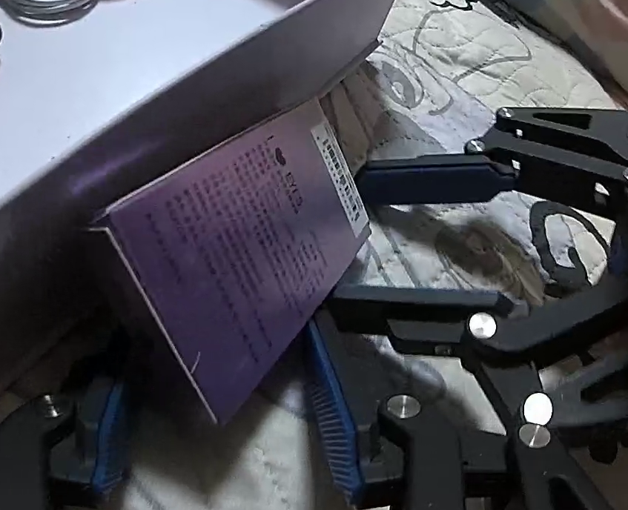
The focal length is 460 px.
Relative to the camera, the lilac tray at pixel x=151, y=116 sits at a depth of 7.9 centimetres.
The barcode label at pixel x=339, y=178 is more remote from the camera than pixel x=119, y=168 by 5.7 centimetres.
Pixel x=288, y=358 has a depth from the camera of 12.5 centimetres.
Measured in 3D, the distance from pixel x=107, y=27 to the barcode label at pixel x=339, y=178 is 11.9 centimetres.
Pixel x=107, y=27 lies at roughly 15.9 centimetres from the camera.
